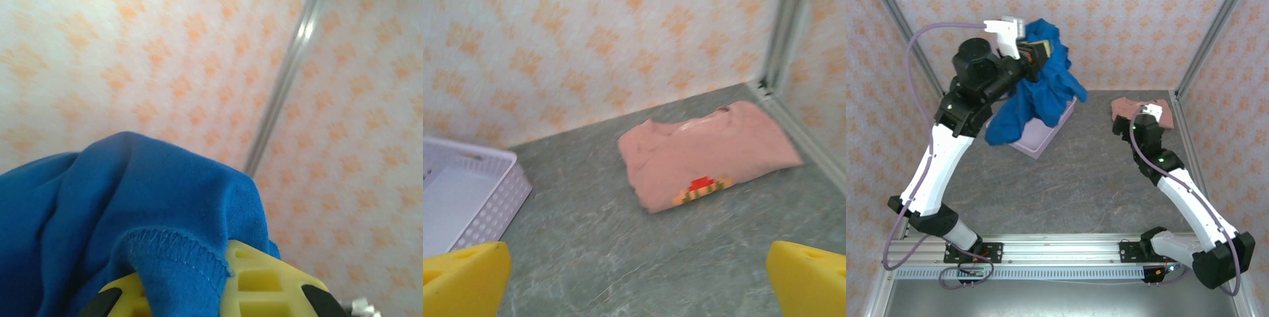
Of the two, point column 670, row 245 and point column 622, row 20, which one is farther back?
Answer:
point column 622, row 20
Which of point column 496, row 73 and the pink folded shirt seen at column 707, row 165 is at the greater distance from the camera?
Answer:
point column 496, row 73
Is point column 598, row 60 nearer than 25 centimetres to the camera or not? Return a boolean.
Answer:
False
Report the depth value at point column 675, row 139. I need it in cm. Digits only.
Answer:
44.5
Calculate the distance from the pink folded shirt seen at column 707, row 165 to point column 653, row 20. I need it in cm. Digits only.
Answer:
27.4
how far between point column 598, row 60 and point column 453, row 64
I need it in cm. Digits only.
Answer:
24.7
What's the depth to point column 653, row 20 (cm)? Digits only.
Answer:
45.6
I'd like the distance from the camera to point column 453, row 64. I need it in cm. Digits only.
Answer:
43.8
